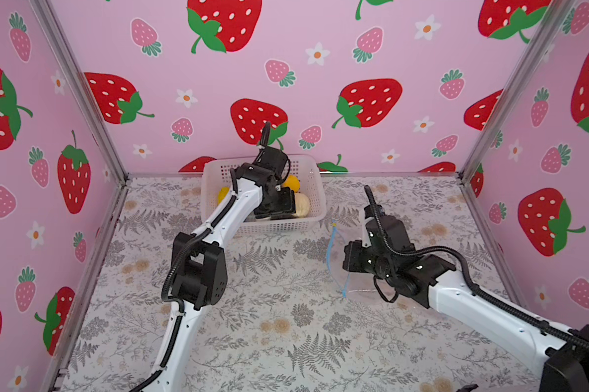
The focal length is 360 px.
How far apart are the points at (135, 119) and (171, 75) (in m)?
0.197
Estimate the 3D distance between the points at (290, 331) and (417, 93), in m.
0.761
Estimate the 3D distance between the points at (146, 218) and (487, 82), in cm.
107.8
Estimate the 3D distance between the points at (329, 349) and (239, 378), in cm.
22.2
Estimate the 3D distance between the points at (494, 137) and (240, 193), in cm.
87.0
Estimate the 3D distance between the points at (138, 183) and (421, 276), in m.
0.961
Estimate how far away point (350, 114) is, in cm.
109.8
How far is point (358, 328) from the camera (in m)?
0.904
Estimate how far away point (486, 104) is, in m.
1.074
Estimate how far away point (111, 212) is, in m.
1.205
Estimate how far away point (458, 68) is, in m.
0.993
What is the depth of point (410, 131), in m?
1.156
